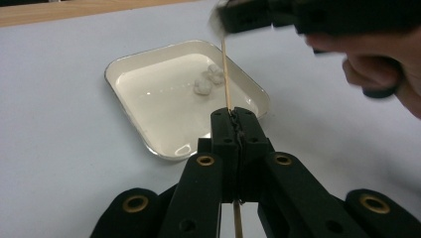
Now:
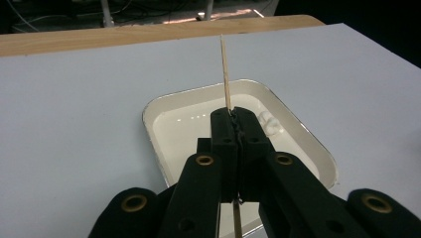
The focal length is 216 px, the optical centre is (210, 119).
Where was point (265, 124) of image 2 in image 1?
[212, 74]
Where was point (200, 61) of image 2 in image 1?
[153, 28]
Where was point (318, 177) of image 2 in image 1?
[256, 111]
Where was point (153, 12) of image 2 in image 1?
out of view
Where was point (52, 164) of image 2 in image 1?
[28, 122]
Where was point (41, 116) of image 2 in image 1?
[6, 85]
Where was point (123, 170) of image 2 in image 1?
[94, 120]
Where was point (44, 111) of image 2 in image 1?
[8, 81]
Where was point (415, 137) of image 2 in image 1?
[334, 77]
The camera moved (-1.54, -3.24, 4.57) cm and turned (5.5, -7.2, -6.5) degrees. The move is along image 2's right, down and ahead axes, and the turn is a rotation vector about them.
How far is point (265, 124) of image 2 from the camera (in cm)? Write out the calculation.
Match in image 1: (212, 74)
Lens distortion: small
With the camera's turn undone = (212, 74) rotated by (-5.5, 7.2, 6.5) degrees = (243, 97)
Disparity in y = 97 − 124 = -27 px
Pixels from centre = 97 − 119 = -22 px
Depth = (focal length × move down − pixels from centre × move ahead) / disparity = (216 × (-3.24) − (-22) × 4.57) / (-27) = (-699.84 − (-100.54)) / (-27) = -599.3 / (-27) = 22.2 cm
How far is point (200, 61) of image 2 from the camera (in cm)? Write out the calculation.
Match in image 1: (153, 28)
Lens distortion: small
With the camera's turn undone = (153, 28) rotated by (-5.5, 7.2, 6.5) degrees = (192, 49)
Disparity in y = 49 − 61 = -12 px
Pixels from centre = 49 − 119 = -70 px
Depth = (focal length × move down − pixels from centre × move ahead) / disparity = (216 × (-3.24) − (-70) × 4.57) / (-12) = (-699.84 − (-319.9)) / (-12) = -379.94 / (-12) = 31.7 cm
